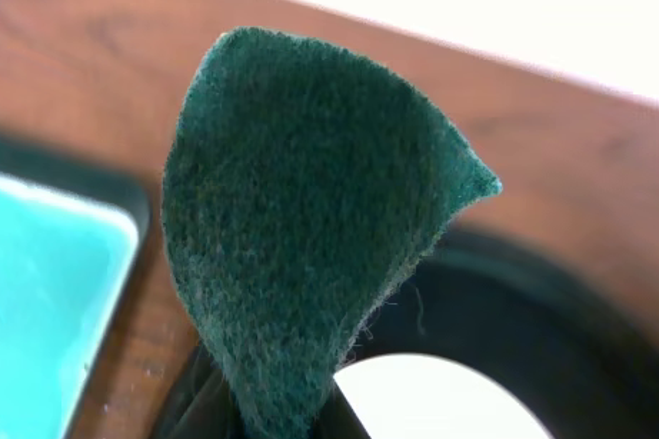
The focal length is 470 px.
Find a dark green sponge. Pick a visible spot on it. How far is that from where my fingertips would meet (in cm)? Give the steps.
Where the fingertips would meet: at (267, 380), depth: about 9.5 cm
Dark green sponge: at (326, 172), depth: about 8.0 cm
Ahead = object depth - fingertip depth = 8.0 - 9.5 = -1.5 cm
Right of the fingertips: about 1.0 cm
Down from the fingertips: about -4.1 cm
Straight-line distance = sqrt(ahead^2 + right^2 + down^2) = sqrt((-1.5)^2 + 1.0^2 + (-4.1)^2) = 4.5 cm
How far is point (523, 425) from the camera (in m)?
0.261
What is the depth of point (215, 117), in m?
0.086
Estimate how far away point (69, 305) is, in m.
0.240
